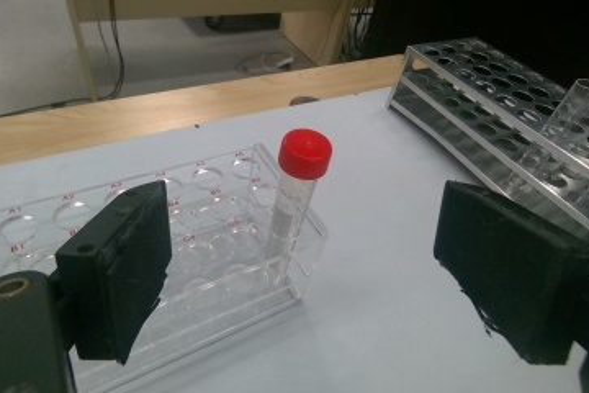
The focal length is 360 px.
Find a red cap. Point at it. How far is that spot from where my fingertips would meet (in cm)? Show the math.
Where the fingertips would meet: at (297, 202), depth ≈ 11.2 cm
Red cap: at (306, 146), depth ≈ 14.3 cm
Forward = object depth − fingertip depth = 14.3 − 11.2 = 3.1 cm
Right of the fingertips ≈ 0.6 cm
Down from the fingertips ≈ -2.2 cm
Distance = √(forward² + right² + down²) = √(3.1² + 0.6² + (-2.2)²) = 3.8 cm
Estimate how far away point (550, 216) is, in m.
0.289
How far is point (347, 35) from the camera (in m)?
1.760
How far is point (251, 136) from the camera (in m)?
0.349
